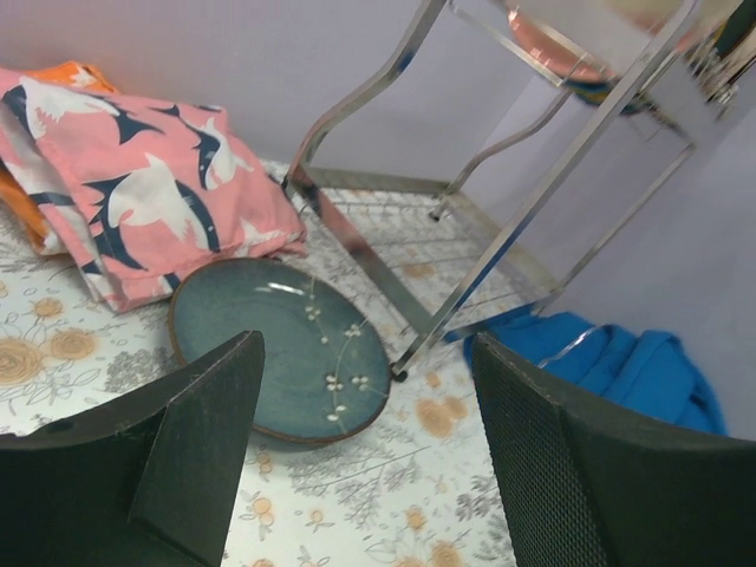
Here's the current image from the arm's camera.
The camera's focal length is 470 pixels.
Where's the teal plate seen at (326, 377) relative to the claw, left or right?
Left.
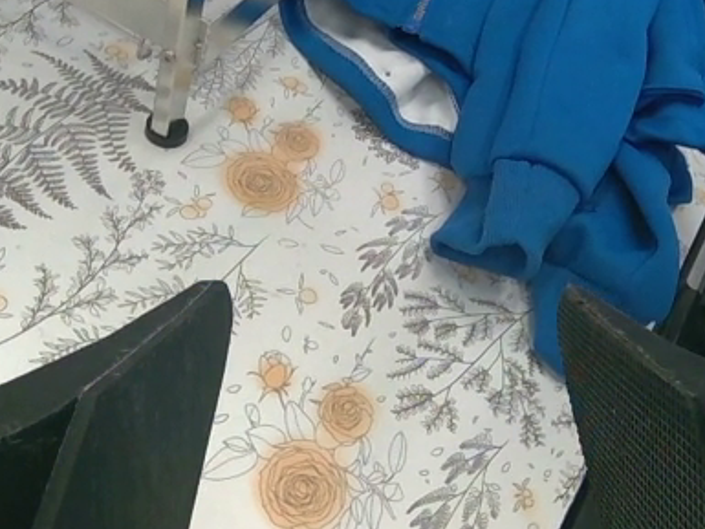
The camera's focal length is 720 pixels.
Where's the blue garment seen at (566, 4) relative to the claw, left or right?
Right.
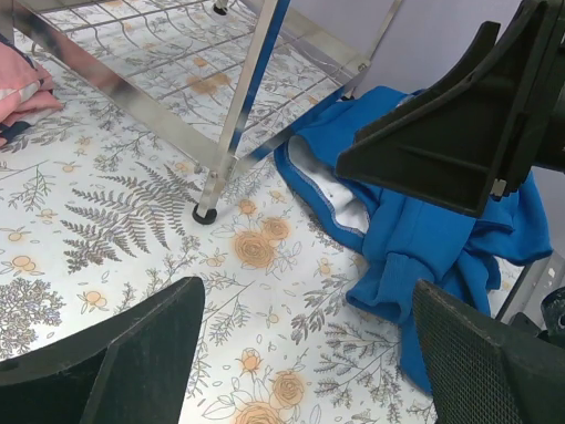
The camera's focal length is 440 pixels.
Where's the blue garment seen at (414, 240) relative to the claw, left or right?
Right.
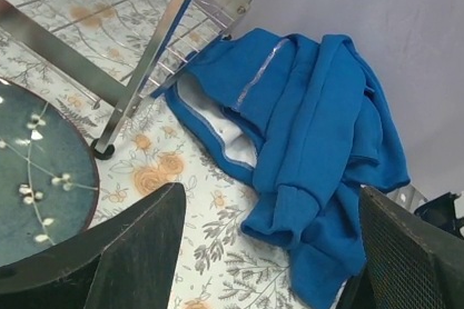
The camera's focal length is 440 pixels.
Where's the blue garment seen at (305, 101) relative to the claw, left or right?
Right.
